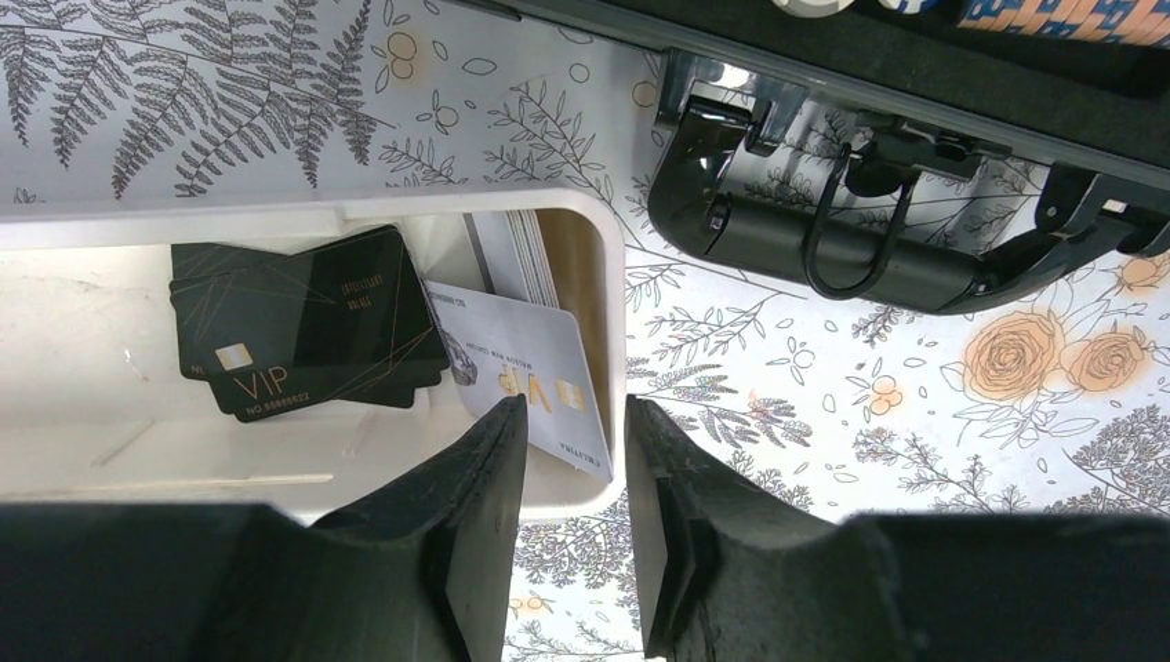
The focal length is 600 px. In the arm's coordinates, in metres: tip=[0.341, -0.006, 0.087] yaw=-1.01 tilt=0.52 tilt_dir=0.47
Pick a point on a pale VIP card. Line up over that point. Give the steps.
Pale VIP card: at (513, 338)
Spot straight below the gripper: (577, 390)
Gap right in the image ≈ -0.018 m
Gap up in the image ≈ 0.008 m
Image right, in the arm's axes = (cos(yaw), sin(yaw)) = (cos(-1.01), sin(-1.01)) = (0.532, -0.847)
Image up, in the arm's axes = (-sin(yaw), cos(yaw)) = (0.847, 0.532)
Move = gap right × image right + gap up × image up = -0.018 × (0.532, -0.847) + 0.008 × (0.847, 0.532) = (-0.003, 0.020) m
New position = tip + move = (0.341, -0.006) + (-0.003, 0.020) = (0.338, 0.014) m
Distance to move = √((-0.003)² + 0.020²) = 0.02022 m
Lined up before moving (within 0.02 m)? 0.02022 ≥ 0.02, so no
